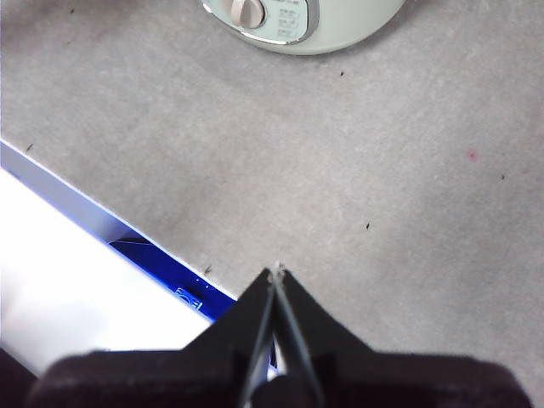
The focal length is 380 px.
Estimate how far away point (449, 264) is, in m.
0.378
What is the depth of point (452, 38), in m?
0.426
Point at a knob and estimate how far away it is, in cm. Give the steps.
Position in the image: (252, 13)
Opposite edges: (230, 14), (264, 14)
Span in the image = 264 − 230 = 34 px
Actual span ≈ 2.9 cm
Distance from the camera = focal length × actual span / span in the image = 380 × 2.9 / 34 = 32.4 cm
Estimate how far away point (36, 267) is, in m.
0.365
